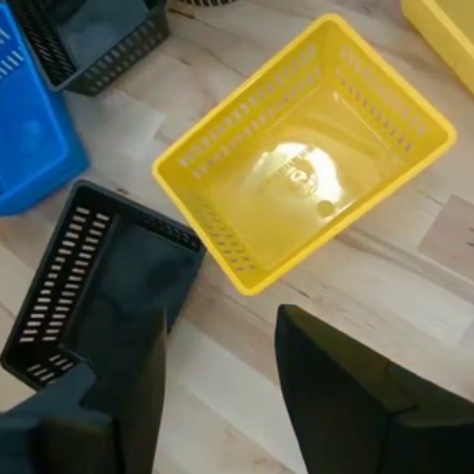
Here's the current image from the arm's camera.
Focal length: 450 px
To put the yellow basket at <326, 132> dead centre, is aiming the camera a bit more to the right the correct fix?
yes
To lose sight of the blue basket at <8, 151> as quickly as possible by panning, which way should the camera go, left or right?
right
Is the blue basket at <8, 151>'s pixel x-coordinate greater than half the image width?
no
